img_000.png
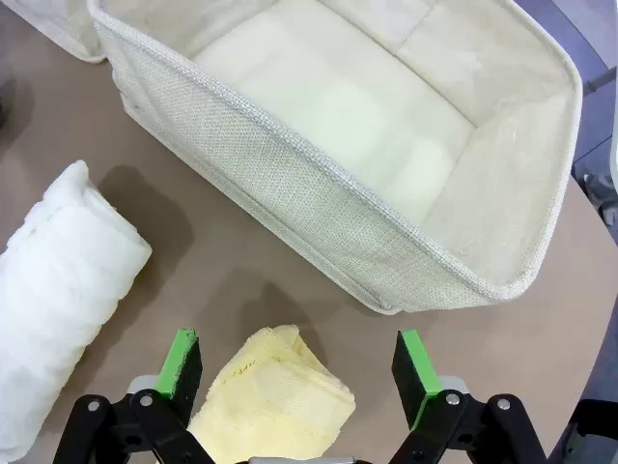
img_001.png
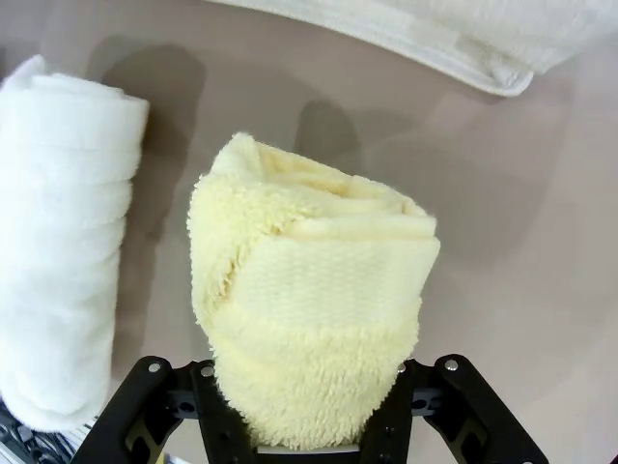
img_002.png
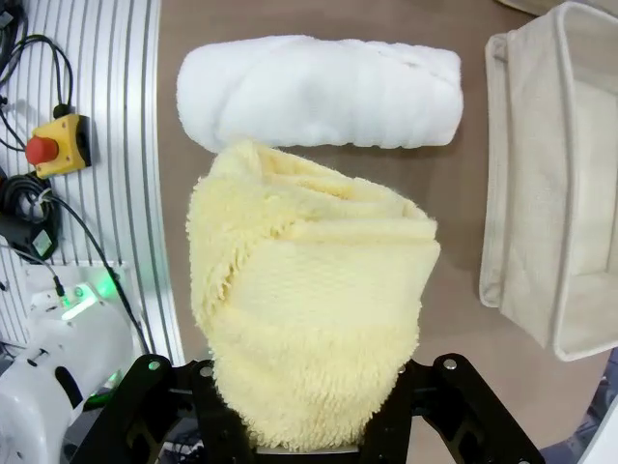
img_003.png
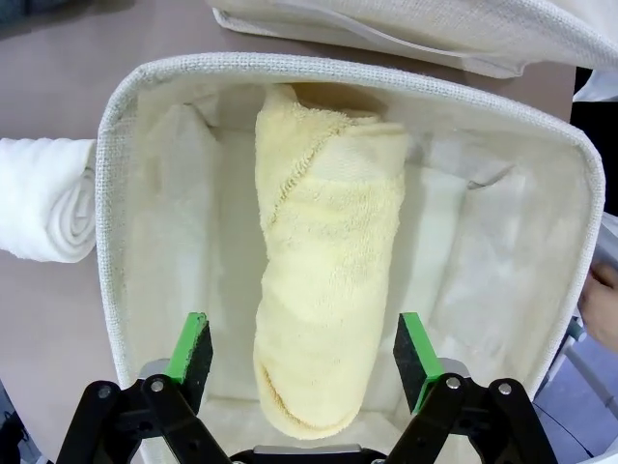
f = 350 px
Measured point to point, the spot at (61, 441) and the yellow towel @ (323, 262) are 51 centimetres apart.
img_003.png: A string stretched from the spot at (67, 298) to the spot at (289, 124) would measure 27 centimetres.
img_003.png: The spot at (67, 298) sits 27 centimetres from the camera.
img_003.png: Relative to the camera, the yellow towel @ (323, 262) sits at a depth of 16 centimetres.
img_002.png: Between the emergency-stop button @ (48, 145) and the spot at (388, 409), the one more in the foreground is the spot at (388, 409).
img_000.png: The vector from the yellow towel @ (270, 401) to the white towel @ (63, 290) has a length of 13 centimetres.
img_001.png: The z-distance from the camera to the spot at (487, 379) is 19 centimetres.
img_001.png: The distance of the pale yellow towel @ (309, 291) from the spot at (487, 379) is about 17 centimetres.
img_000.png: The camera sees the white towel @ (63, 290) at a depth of 15 centimetres.
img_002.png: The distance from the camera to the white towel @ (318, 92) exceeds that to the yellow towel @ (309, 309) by 13 centimetres.
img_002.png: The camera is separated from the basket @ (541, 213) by 23 centimetres.
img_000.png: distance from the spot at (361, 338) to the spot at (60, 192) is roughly 22 centimetres
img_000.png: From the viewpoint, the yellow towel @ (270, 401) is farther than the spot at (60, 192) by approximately 3 centimetres.
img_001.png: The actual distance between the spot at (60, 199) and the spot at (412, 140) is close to 16 centimetres.
